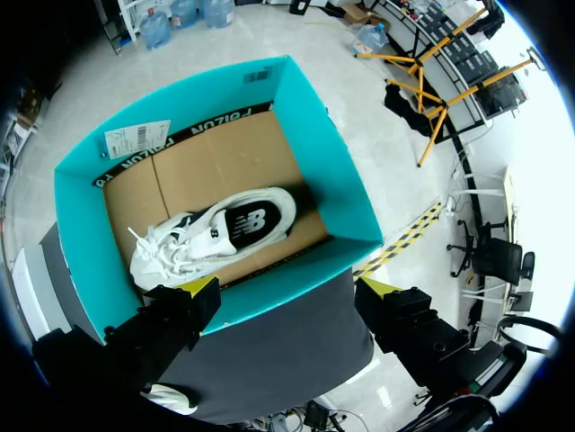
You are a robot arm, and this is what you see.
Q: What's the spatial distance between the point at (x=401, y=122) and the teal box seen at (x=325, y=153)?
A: 1.77 m
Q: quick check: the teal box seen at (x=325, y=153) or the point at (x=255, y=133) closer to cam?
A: The teal box seen at (x=325, y=153)
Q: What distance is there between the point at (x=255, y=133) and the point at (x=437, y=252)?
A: 1.98 m
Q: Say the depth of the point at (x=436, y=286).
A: 1.43 m
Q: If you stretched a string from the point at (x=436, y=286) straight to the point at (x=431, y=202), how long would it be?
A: 0.88 m
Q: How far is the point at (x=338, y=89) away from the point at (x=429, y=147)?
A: 0.97 m
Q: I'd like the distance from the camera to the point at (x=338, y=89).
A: 1.32 m
